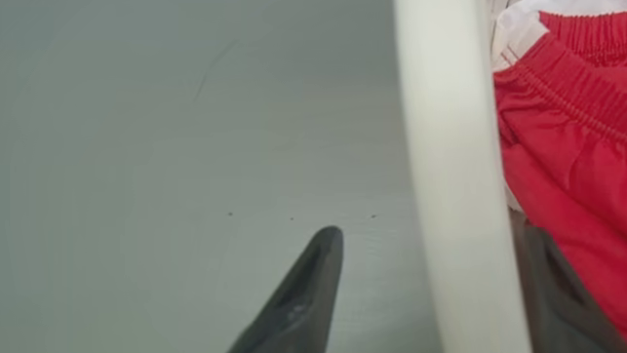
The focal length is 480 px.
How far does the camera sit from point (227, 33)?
267mm

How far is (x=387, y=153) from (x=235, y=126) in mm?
78

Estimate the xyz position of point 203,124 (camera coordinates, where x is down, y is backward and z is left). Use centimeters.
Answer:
(-2.5, -26.0, 5.3)

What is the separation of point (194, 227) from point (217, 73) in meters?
0.079

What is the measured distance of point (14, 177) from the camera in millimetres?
277

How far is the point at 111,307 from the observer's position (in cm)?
25.1

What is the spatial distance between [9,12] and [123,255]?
0.486 feet

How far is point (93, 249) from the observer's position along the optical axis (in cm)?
26.0

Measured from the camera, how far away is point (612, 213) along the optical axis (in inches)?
5.63

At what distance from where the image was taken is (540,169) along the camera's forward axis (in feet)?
0.504

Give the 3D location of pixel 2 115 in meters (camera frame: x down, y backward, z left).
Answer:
(-0.030, -0.285, 0.157)

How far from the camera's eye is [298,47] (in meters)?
0.256

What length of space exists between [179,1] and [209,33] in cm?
2.4

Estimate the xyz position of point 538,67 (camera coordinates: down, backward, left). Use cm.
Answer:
(-3.8, -15.3, -7.6)

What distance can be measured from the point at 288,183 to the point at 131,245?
0.083 metres

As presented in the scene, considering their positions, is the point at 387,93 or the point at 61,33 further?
the point at 61,33

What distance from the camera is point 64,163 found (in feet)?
0.893

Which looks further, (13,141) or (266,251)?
(13,141)

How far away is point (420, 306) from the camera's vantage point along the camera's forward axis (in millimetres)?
215

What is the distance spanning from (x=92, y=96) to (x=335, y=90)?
0.411 feet
